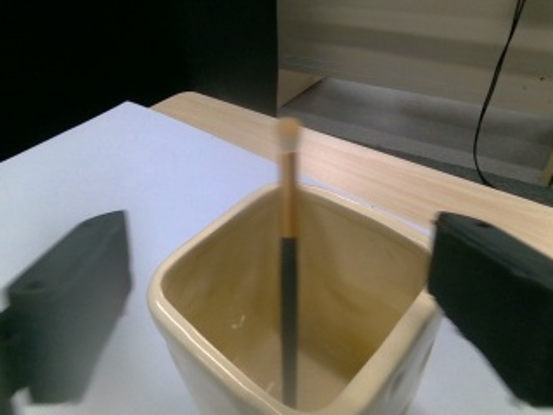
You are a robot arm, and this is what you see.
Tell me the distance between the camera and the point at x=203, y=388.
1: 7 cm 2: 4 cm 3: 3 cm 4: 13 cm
4: 13 cm
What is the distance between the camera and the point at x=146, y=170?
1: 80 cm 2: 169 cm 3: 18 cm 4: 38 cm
4: 38 cm
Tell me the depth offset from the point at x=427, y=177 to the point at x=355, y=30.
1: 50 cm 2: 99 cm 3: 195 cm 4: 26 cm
2: 99 cm
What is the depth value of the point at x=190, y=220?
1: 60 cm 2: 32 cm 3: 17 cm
2: 32 cm
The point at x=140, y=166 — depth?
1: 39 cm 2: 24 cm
1: 39 cm
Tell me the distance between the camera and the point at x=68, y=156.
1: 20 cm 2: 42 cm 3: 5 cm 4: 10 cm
2: 42 cm
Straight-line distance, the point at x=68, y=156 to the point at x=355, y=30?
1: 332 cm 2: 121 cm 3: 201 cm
2: 121 cm
